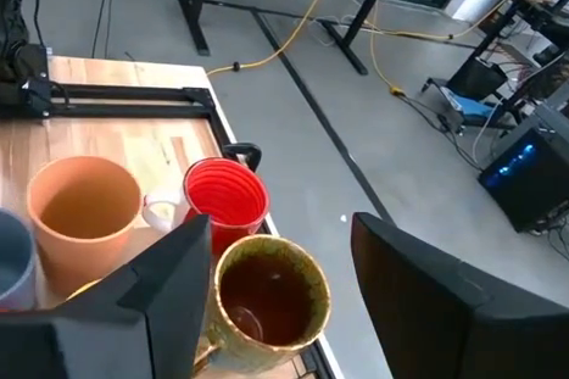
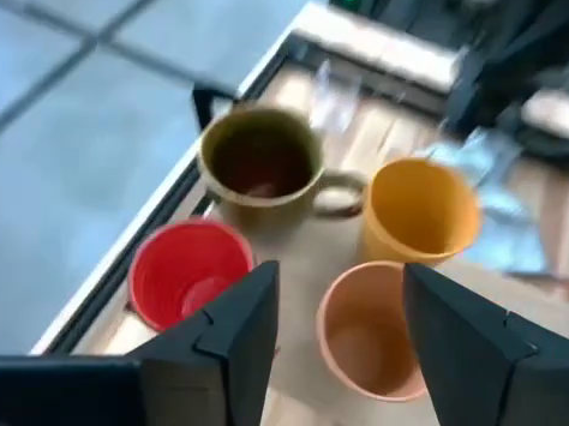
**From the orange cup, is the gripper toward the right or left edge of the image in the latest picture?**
left

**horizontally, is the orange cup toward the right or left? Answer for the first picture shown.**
left

